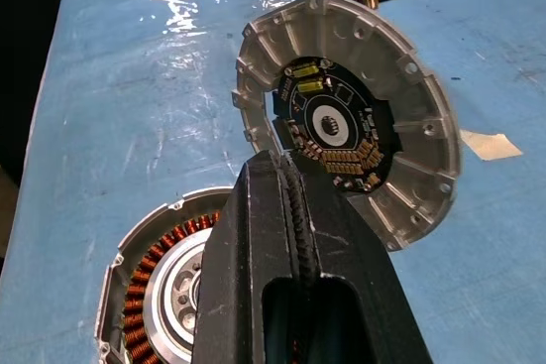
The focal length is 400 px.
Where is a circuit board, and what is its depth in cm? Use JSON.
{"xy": [331, 118], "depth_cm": 13.8}
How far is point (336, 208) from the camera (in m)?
0.074
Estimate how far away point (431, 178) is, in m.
0.109
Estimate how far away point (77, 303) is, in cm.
18.6
